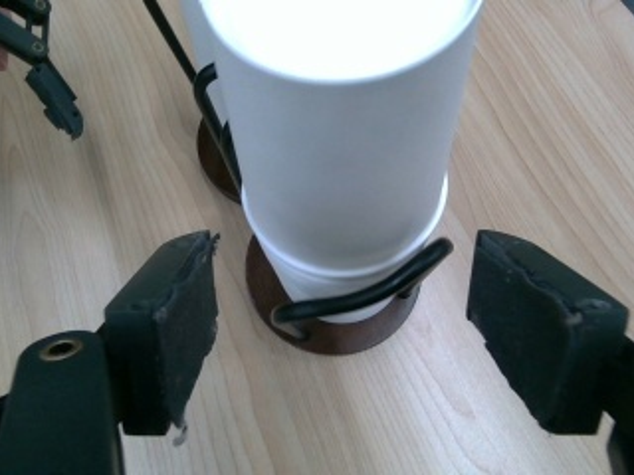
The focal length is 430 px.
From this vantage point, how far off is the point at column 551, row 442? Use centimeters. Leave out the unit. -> 23.7
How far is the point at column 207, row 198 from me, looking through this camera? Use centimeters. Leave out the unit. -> 29.6
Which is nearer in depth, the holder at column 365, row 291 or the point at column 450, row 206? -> holder at column 365, row 291
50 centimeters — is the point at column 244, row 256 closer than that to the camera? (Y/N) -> Y
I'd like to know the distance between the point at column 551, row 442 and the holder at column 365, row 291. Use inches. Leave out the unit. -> 6.9
